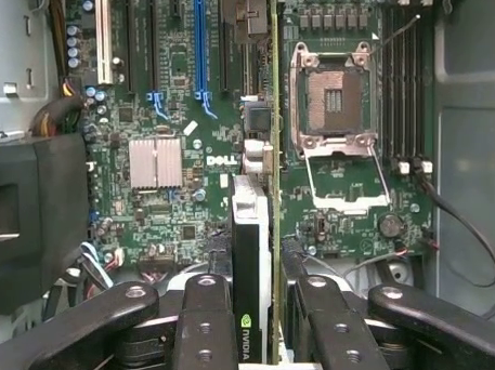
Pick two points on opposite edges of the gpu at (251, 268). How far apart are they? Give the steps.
Real span ≈ 1.2 cm
Endpoints: (232, 269), (271, 268)
Span in the image = √((271 − 232)² + (269 − 268)²) = 39 px
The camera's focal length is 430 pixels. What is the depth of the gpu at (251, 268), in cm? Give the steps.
Depth = focal length × real span ÷ span in the image = 430 × 1.2 ÷ 39 = 13.2 cm
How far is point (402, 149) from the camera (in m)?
0.379
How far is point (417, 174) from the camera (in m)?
0.368
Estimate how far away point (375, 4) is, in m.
0.374
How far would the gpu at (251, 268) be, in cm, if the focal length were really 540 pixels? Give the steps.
Depth = focal length × real span ÷ span in the image = 540 × 1.2 ÷ 39 = 16.6 cm
